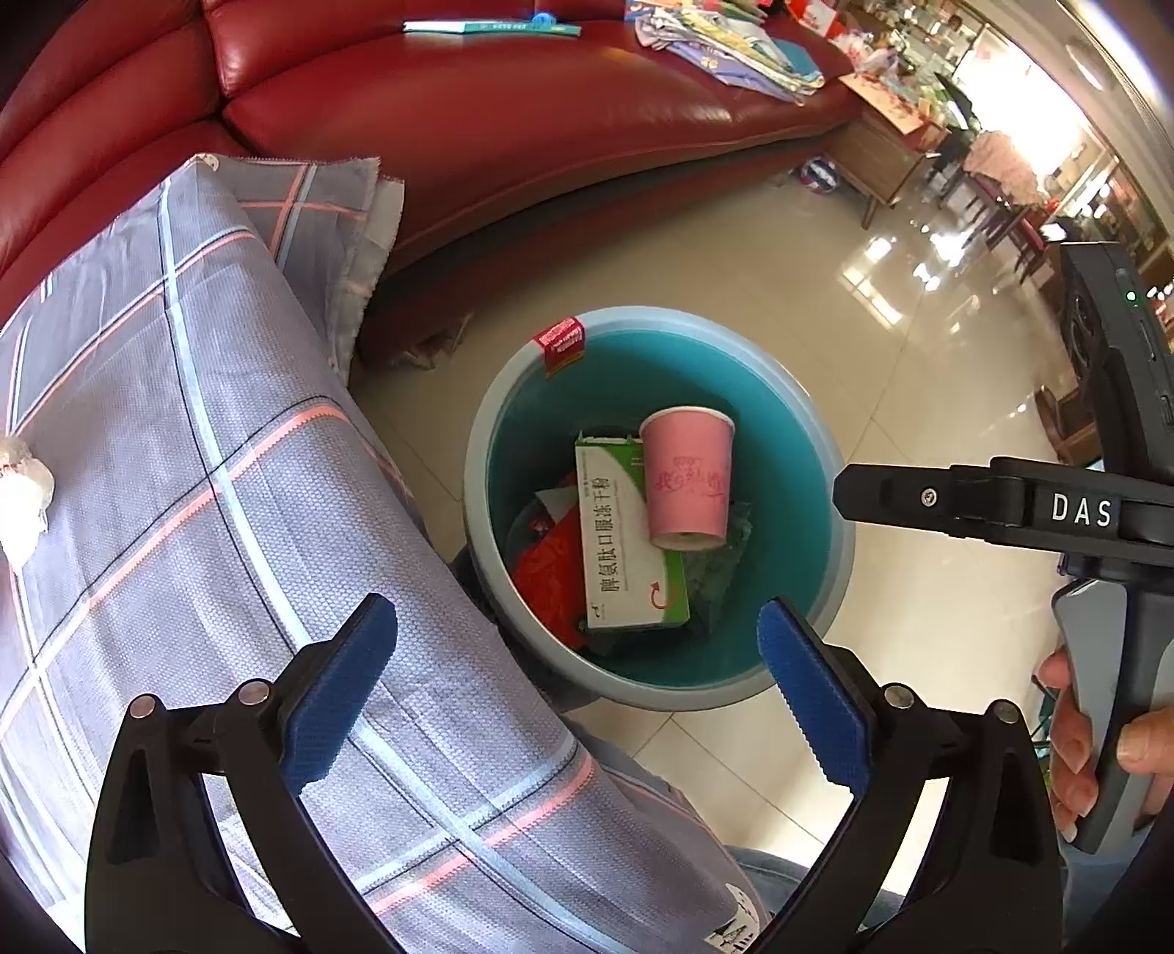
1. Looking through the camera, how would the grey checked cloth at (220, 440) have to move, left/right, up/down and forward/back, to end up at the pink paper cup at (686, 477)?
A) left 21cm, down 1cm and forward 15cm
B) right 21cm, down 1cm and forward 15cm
B
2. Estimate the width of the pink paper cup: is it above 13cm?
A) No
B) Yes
A
